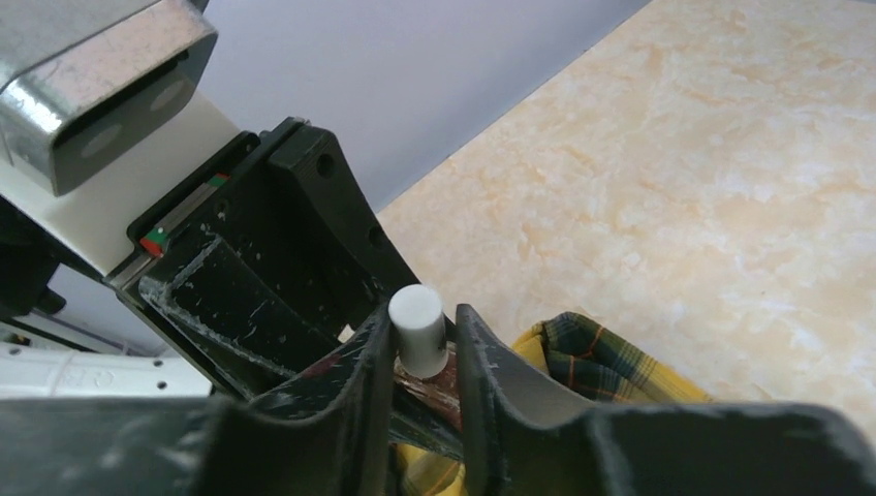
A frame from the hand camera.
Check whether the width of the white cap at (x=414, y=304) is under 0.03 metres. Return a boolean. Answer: True
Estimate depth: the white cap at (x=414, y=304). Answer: 12.9 centimetres or so.
